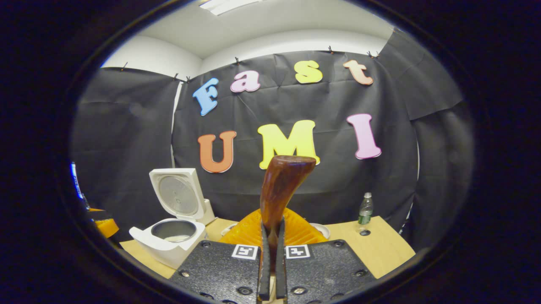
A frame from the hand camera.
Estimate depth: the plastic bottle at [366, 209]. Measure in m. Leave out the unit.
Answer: 0.410
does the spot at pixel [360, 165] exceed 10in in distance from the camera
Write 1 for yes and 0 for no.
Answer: 1
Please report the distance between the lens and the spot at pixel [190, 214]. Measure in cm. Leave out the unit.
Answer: 39.9
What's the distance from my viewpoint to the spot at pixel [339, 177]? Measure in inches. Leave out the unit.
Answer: 26.8
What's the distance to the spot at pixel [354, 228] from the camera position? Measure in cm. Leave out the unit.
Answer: 46.1
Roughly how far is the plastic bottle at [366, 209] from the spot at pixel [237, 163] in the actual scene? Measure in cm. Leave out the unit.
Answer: 75.1
